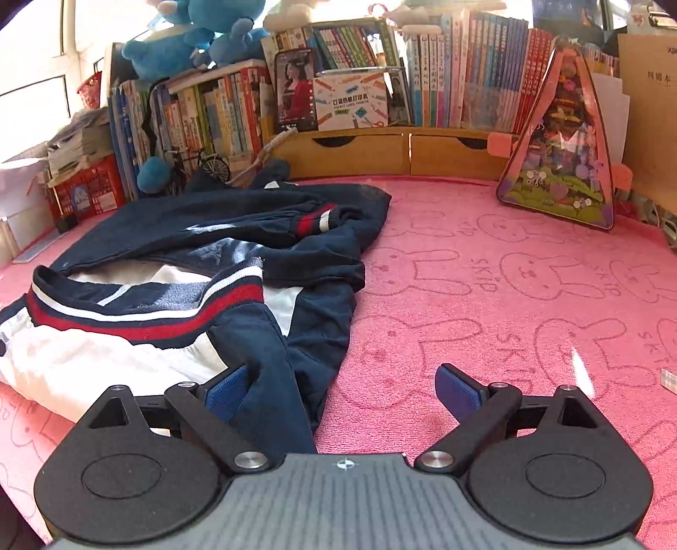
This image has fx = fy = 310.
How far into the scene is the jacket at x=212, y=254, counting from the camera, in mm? 284
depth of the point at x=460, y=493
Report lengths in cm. 4.7
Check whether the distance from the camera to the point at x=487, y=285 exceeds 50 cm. no
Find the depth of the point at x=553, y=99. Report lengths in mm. 290
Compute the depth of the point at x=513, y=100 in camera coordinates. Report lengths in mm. 434
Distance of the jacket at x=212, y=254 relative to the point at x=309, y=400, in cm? 17.8
